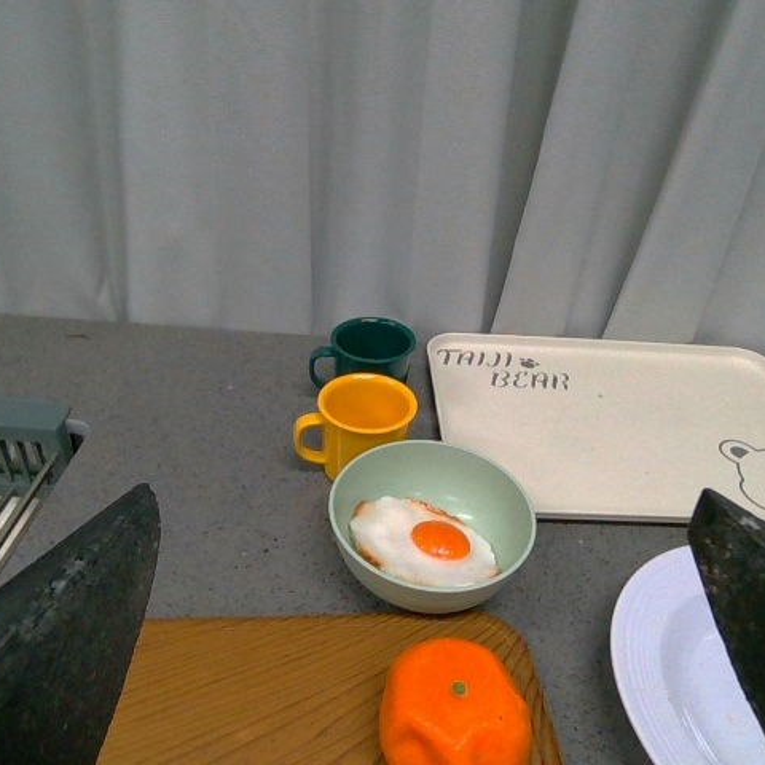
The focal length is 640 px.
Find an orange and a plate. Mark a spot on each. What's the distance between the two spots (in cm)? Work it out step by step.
Orange: at (451, 708), depth: about 28.7 cm
Plate: at (674, 721), depth: about 33.1 cm
Difference across the image: about 12.7 cm
Depth difference = 33.1 - 28.7 = 4.4 cm
Distance = sqrt(difference across the image^2 + depth difference^2) = sqrt(12.7^2 + 4.4^2) = 13.4 cm
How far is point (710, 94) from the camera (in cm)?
54.2
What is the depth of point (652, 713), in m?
0.33
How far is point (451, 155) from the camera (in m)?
0.59
